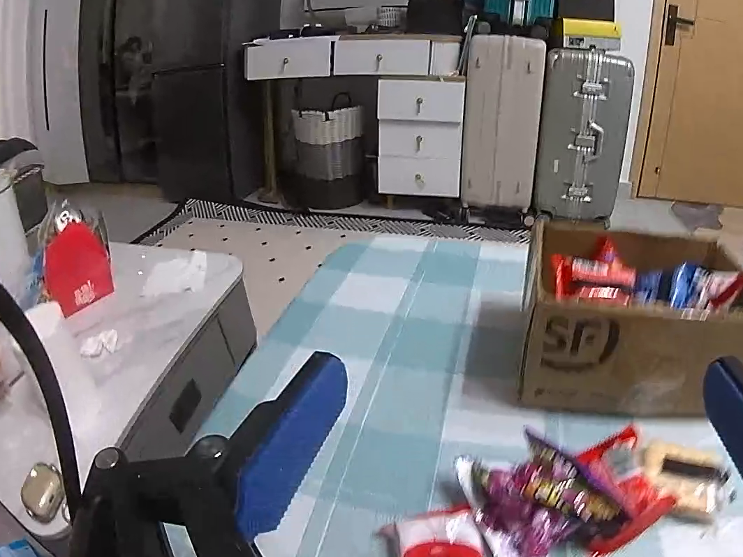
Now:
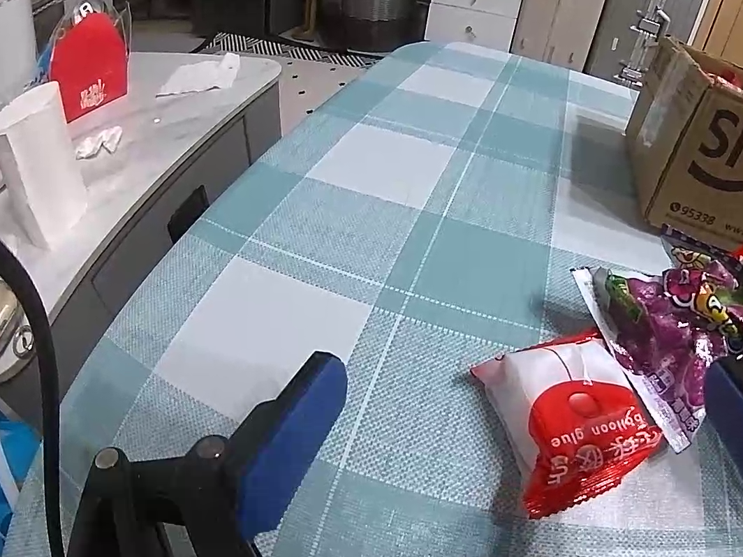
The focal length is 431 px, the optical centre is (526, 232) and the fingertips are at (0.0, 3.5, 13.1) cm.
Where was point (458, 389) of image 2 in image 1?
[374, 540]
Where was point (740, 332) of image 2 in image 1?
[570, 511]
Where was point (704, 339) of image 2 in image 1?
[545, 512]
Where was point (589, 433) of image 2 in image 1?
out of view
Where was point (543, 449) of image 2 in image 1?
out of view
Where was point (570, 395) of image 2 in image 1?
[431, 549]
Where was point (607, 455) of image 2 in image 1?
out of view
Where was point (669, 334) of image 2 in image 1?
[512, 511]
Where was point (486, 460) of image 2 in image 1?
out of view
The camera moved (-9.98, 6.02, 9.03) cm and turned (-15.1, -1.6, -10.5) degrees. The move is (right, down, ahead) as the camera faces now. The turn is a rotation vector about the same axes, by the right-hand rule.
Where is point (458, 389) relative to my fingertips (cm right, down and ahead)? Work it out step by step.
In image 1: (374, 540)
Lens distortion: too large to triangulate
Depth by eye: about 18.2 cm
Right of the camera: about -3.0 cm
Down from the camera: about 7.0 cm
From the fingertips = (right, down, depth) - fingertips = (-3.0, 7.0, 18.2) - (0.0, 3.5, 13.1) = (-3.0, 3.5, 5.1) cm
Is that point where the fingertips would close? no
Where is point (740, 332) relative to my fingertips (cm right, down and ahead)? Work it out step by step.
In image 1: (570, 511)
Lens distortion: too large to triangulate
Depth by eye: about 17.8 cm
Right of the camera: about 9.9 cm
Down from the camera: about 4.6 cm
From the fingertips = (right, down, depth) - fingertips = (9.9, 4.6, 17.8) - (0.0, 3.5, 13.1) = (9.9, 1.1, 4.7) cm
Is that point where the fingertips would close? no
